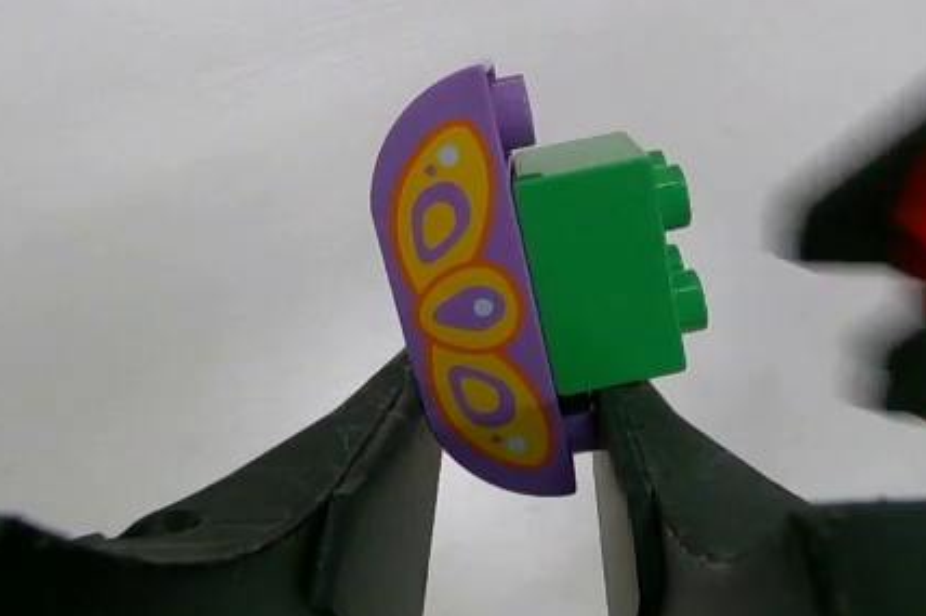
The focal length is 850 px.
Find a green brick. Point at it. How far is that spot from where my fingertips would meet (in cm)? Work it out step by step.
Where the fingertips would meet: at (513, 363), depth ≈ 14.9 cm
Green brick: at (600, 199), depth ≈ 11.3 cm
Ahead = object depth - fingertip depth = 11.3 - 14.9 = -3.6 cm
Right of the fingertips ≈ 1.3 cm
Down from the fingertips ≈ -2.6 cm
Total distance = √(ahead² + right² + down²) = √((-3.6)² + 1.3² + (-2.6)²) = 4.6 cm
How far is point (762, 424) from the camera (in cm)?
38.5
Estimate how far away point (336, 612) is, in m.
0.07
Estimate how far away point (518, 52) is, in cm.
43.3
